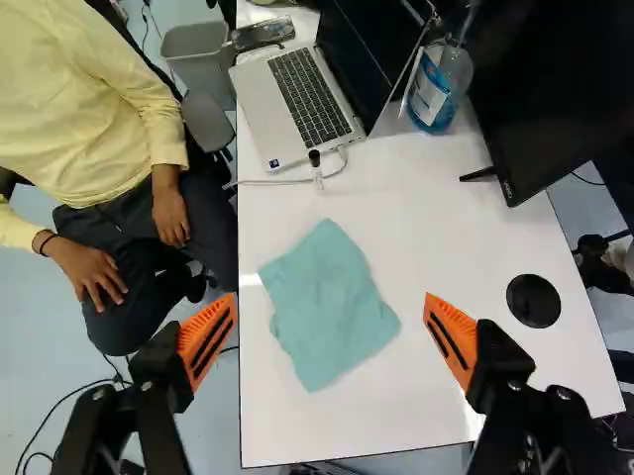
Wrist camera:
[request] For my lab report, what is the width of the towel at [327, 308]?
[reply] 7.6 in wide.
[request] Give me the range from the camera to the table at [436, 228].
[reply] Close to 17.4 in.
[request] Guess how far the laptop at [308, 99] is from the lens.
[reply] It's 20.6 in away.
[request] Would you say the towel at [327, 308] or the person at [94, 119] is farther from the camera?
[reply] I think the person.
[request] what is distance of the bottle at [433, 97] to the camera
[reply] The camera is 17.0 in from the bottle at [433, 97].
